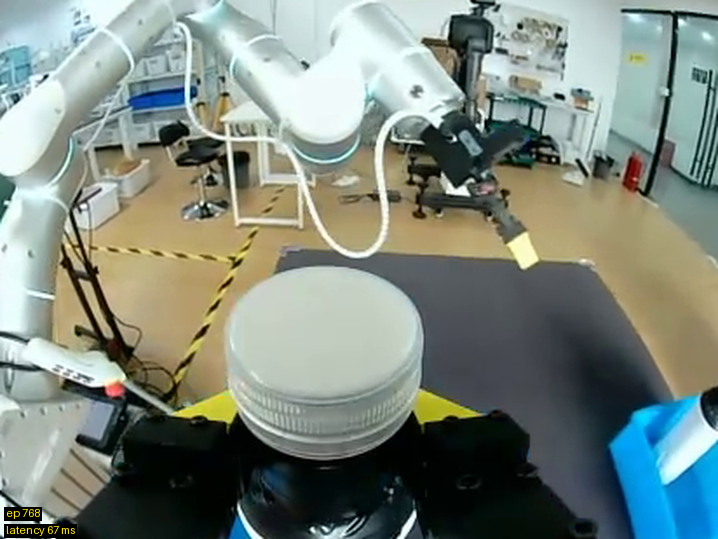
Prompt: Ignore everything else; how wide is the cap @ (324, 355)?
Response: 41mm

